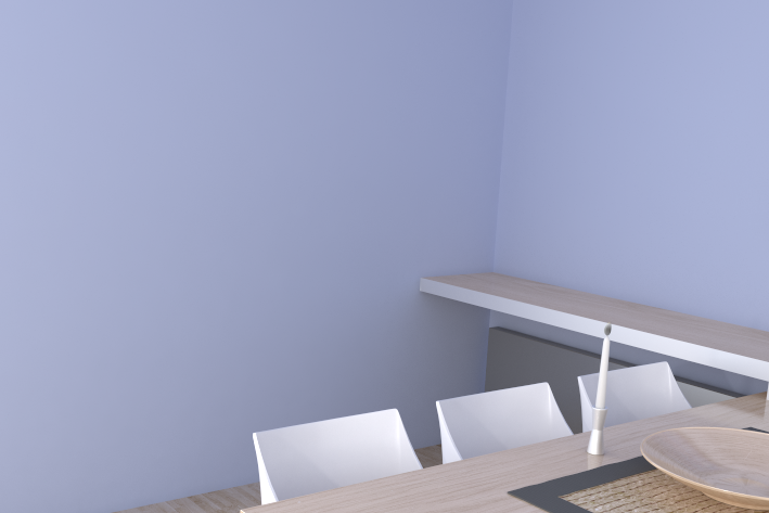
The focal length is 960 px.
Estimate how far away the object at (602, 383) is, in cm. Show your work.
Endpoints: (606, 324), (594, 455)
True size ≈ 33.8 cm
Size in the image = √((606 - 594)² + (455 - 324)²) = 132 px
Depth = focal length · true size / size in the image = 960 · 33.8 / 132 = 245.8 cm
